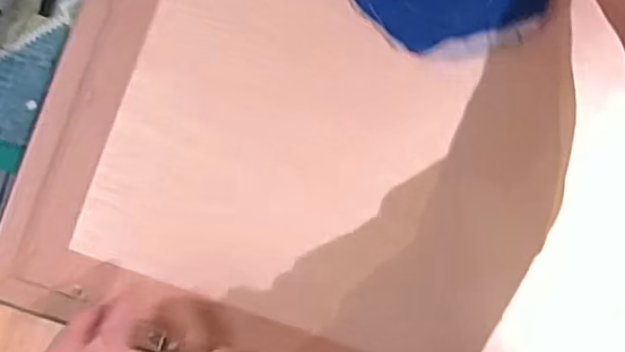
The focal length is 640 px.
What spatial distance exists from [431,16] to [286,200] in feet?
0.572

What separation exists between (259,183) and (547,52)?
236mm

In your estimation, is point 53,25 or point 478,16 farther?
point 53,25

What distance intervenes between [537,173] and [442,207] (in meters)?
0.075

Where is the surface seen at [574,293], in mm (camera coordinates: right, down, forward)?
(288, 129, 670)

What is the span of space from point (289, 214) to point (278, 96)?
89 millimetres

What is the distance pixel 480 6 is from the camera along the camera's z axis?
0.454 m

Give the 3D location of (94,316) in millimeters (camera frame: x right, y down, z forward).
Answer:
(-133, 87, 424)

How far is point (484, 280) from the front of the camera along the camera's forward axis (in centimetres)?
45.4

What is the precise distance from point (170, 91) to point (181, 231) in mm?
102

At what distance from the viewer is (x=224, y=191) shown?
490mm

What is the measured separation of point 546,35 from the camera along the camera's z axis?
1.481 feet

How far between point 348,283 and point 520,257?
12.8 centimetres

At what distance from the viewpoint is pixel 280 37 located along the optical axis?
1.589ft

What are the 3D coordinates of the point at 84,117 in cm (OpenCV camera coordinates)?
(-16.0, -4.2, 48.8)

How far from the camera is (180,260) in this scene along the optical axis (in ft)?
1.588

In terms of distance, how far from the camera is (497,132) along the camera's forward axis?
0.461 meters

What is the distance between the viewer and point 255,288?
48.2 cm

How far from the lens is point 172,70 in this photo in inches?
19.11
